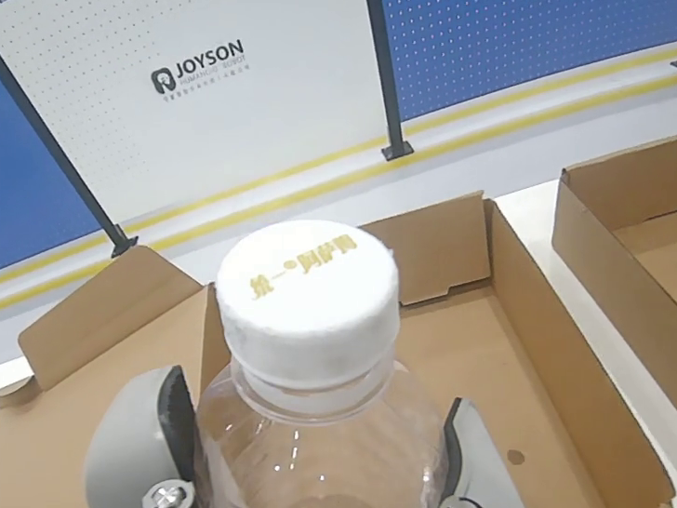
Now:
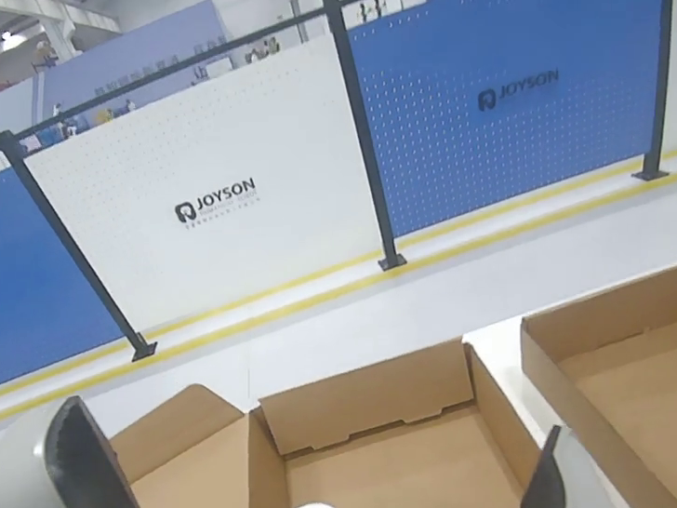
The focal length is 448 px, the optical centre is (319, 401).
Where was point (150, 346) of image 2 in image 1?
[130, 240]
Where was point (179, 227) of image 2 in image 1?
[156, 99]
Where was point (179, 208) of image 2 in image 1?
[156, 76]
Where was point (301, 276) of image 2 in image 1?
[296, 165]
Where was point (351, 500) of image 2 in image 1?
hidden
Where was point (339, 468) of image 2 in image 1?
hidden
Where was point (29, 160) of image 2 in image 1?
out of view
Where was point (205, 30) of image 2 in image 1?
out of view
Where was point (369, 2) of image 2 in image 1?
out of view
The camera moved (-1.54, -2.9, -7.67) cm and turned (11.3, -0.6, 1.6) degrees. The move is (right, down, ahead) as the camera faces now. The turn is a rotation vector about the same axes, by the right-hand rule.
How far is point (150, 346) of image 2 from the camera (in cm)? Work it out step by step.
Match in image 1: (130, 240)
Lens distortion: small
Without the rotation = (130, 240) rotated by (-11.3, 0.6, -1.6) degrees = (141, 340)
Shift in x = 141 - 150 = -9 px, too small to triangulate
Estimated depth ≈ 249.7 cm
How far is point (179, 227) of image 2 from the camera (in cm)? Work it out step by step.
Match in image 1: (156, 99)
Lens distortion: too large to triangulate
Estimated depth ≈ 217.1 cm
